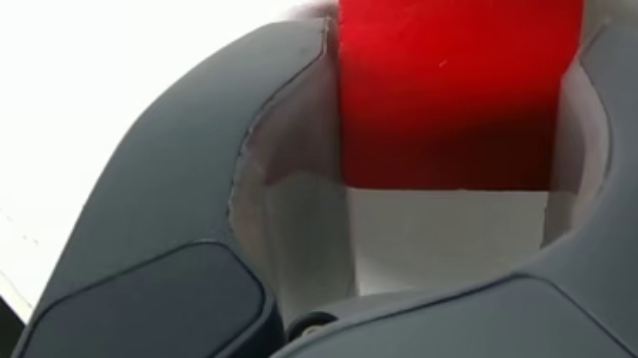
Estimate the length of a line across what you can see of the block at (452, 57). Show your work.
True size ≈ 3.8 cm
Opposite edges: (339, 57), (573, 57)
Size in pixels = 573 - 339 = 234 px
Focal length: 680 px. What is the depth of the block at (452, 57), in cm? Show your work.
Distance = focal length · true size / size in pixels = 680 · 3.8 / 234 = 11.0 cm
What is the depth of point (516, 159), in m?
0.116
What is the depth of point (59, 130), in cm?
17.1
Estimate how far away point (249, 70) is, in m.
0.109
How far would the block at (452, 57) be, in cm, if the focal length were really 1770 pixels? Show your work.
Distance = focal length · true size / size in pixels = 1770 · 3.8 / 234 = 28.7 cm
